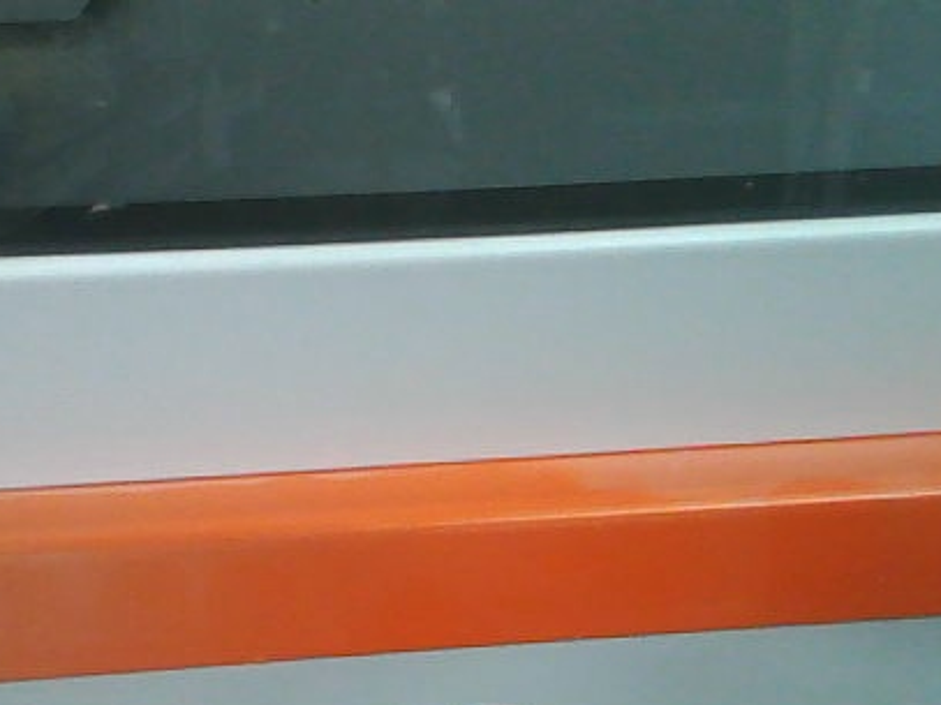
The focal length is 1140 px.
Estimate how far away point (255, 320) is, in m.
0.177
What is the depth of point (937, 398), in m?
0.193
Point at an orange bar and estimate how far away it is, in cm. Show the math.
Pixel: (93, 579)
Opposite edges: (475, 463), (486, 643)
Span in the image = √((486 − 475)² + (643 − 463)²) = 180 px
Real span ≈ 2.9 cm
Depth = focal length × real span ÷ span in the image = 1140 × 2.9 ÷ 180 = 18.4 cm
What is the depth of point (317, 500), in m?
0.177
